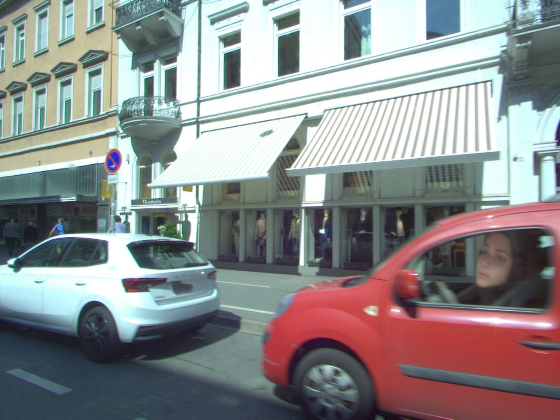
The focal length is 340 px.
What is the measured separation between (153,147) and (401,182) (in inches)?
405

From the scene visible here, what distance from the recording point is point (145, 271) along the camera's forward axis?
400 centimetres

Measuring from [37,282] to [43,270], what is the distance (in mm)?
168

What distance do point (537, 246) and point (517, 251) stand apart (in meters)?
0.18

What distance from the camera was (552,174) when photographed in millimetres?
7906

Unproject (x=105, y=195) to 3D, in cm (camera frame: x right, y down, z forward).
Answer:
(-736, -57, 1467)

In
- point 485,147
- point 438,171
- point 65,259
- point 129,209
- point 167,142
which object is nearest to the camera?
point 65,259

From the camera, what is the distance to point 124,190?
51.1 ft

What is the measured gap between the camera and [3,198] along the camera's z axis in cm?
2097

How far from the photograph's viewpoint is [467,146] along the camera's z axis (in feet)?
22.2

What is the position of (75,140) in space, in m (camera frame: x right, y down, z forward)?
(-10.30, -3.39, 17.60)

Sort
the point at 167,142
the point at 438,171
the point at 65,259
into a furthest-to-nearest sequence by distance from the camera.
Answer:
1. the point at 167,142
2. the point at 438,171
3. the point at 65,259

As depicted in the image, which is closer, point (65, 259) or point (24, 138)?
point (65, 259)

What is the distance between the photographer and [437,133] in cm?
758

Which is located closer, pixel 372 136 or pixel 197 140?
pixel 372 136

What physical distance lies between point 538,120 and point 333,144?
484 centimetres

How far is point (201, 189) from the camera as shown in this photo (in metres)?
13.3

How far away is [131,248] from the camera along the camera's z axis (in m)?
4.22

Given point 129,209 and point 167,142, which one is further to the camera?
point 129,209

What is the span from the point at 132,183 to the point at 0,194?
39.6 ft

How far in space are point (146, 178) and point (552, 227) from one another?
15.7 metres

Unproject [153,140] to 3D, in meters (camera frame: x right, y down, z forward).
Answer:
(-5.27, -2.80, 14.52)

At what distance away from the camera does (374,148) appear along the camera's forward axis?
7.95 m
